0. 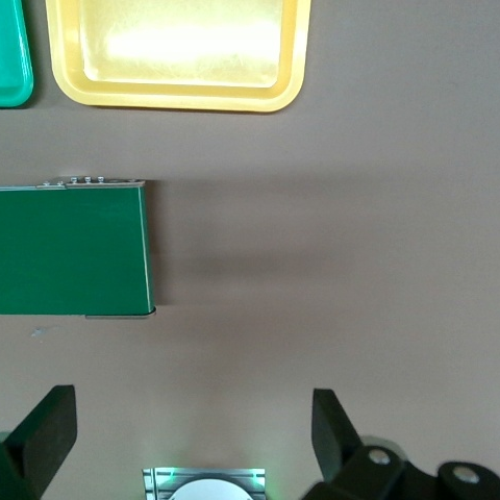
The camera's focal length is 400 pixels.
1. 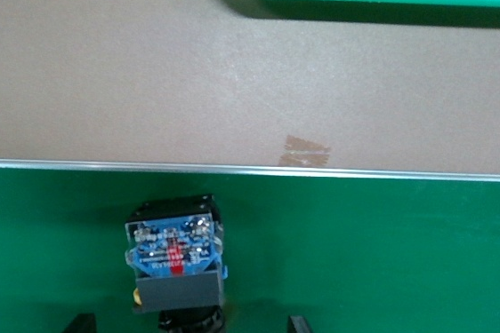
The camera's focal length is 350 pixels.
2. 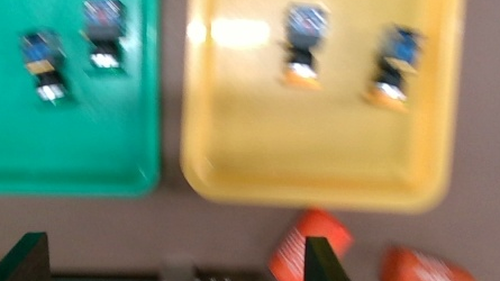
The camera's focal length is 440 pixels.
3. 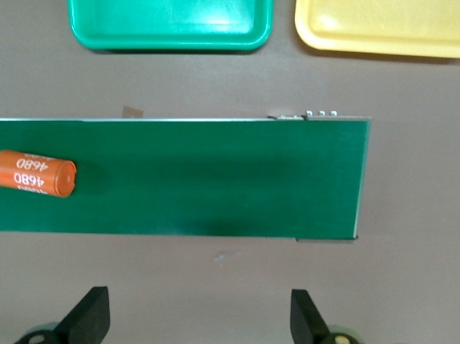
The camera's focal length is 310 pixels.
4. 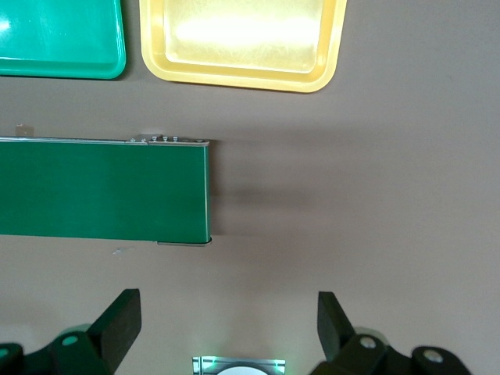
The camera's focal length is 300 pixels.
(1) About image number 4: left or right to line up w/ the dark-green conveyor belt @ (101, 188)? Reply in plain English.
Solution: Going by the photo, left.
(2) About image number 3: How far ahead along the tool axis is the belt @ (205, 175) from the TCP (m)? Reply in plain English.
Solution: Something like 0.226 m.
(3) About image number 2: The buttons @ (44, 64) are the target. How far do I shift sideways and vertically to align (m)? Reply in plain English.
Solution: The move is 0.148 m to the left and 0.052 m up.
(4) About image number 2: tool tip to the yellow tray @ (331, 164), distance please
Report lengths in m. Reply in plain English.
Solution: roughly 0.330 m
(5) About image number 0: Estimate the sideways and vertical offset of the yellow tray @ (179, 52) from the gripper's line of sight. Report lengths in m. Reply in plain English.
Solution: Jog 0.035 m to the left and 0.244 m up.
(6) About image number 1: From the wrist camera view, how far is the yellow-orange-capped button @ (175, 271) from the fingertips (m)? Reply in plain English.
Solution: approx 0.046 m
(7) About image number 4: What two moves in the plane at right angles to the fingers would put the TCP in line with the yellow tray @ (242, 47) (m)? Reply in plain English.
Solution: 0.000 m to the right and 0.228 m up in the gripper's frame.
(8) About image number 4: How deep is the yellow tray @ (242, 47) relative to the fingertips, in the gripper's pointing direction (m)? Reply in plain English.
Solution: 0.291 m ahead.
